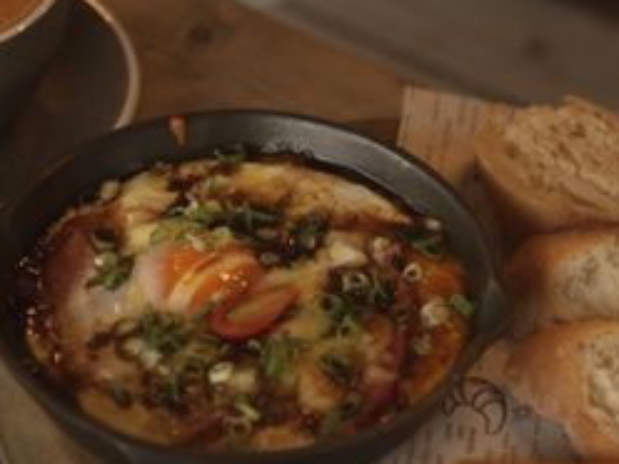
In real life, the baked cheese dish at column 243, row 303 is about 13.9 centimeters long.
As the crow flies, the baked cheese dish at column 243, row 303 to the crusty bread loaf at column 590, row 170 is 16.0 centimeters.
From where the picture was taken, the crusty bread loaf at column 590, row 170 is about 91.4 centimeters away.
